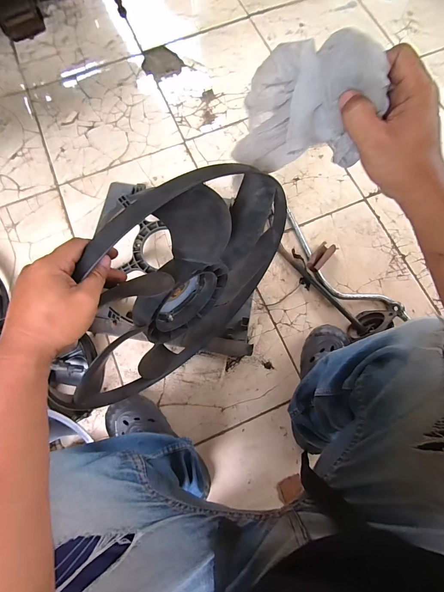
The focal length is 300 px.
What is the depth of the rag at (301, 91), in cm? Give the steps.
Edges: (244, 102), (388, 102)
Real size ≈ 16.0 cm
Apparent size = 388 - 244 = 144 px
Depth = focal length · real size / apparent size = 300 · 16.0 / 144 = 33.3 cm
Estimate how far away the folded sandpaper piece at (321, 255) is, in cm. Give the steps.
Edges: (334, 244), (311, 271)
Real size ≈ 9.5 cm
Apparent size = √((334 - 311)² + (271 - 244)²) = 35 px
Depth = focal length · real size / apparent size = 300 · 9.5 / 35 = 81.4 cm
